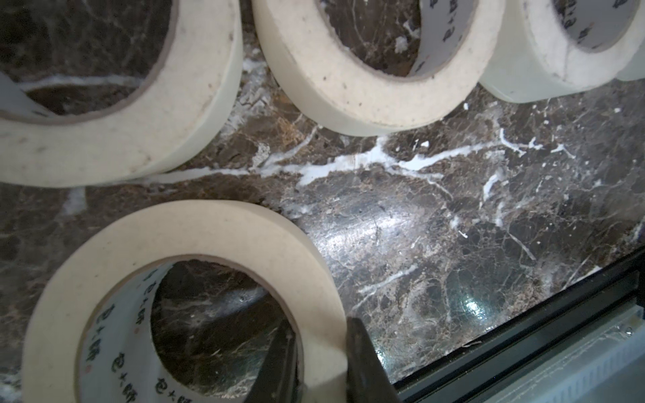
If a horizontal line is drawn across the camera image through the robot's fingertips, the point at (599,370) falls below it.
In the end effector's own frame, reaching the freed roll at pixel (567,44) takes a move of 133 mm right, 104 mm up and 81 mm forward.
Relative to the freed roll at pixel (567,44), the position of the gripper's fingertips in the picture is lower.
